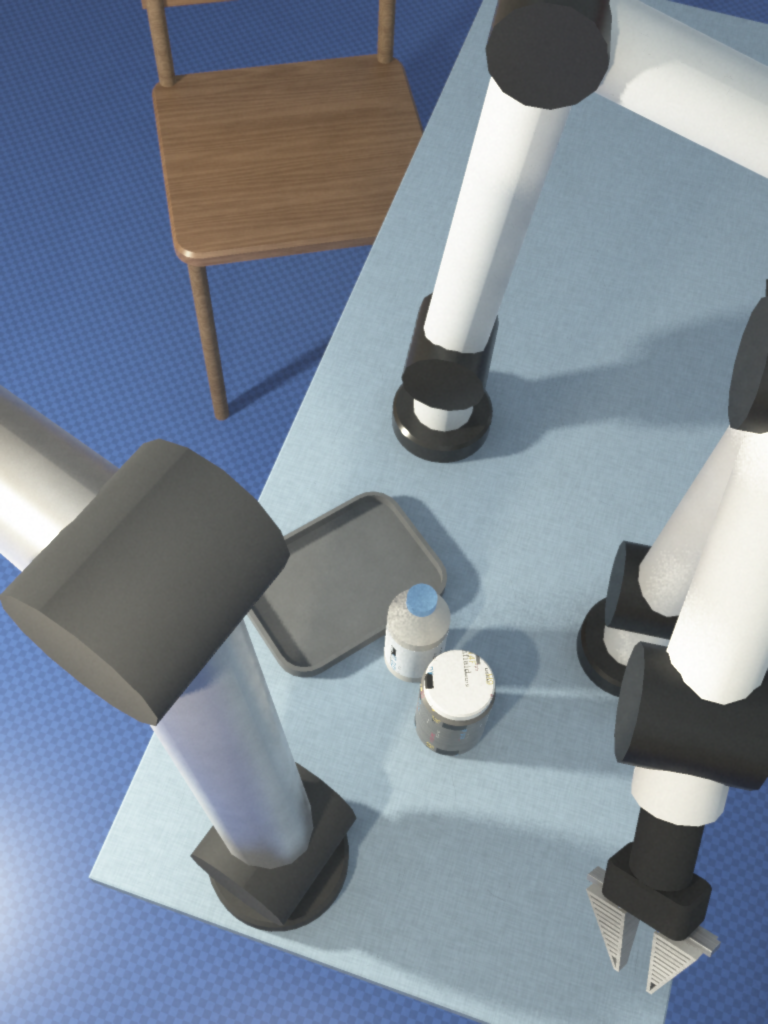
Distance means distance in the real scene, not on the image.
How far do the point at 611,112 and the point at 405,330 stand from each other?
20.56 inches

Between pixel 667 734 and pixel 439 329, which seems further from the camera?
pixel 439 329

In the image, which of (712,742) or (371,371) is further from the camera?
(371,371)

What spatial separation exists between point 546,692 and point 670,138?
89.2cm

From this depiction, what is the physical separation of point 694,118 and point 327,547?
61.9 centimetres

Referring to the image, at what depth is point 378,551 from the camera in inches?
49.34

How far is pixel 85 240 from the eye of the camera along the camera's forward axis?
229.1 centimetres

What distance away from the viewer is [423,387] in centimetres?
120.5

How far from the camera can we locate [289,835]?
2.953 ft

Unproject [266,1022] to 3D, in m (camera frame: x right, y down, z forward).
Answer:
(-0.170, 0.740, 1.579)

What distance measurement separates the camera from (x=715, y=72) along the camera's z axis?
2.690 ft

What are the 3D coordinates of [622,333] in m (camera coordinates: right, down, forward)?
(0.312, -0.233, 1.424)

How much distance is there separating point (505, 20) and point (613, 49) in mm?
86

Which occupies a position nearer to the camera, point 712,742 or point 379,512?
point 712,742

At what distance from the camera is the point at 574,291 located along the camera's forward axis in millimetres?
1456

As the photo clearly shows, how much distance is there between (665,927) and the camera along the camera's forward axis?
804 millimetres

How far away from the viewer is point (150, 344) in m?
2.165
